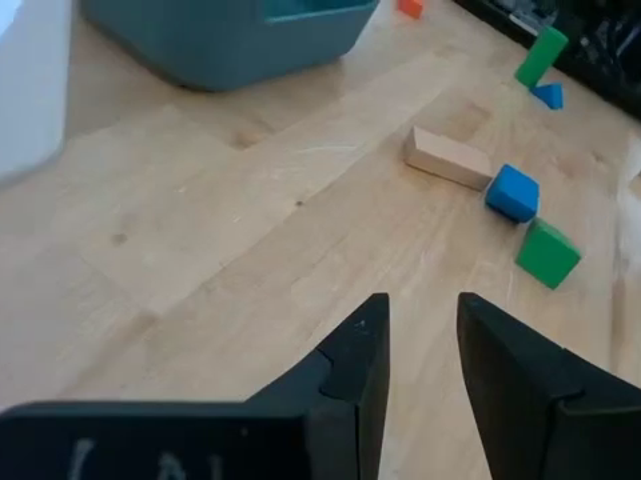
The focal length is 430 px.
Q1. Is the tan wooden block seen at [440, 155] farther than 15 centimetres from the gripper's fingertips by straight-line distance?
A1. Yes

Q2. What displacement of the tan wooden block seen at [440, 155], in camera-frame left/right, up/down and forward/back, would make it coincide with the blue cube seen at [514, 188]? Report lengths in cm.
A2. right by 5.0 / down by 2.2 / back by 0.1

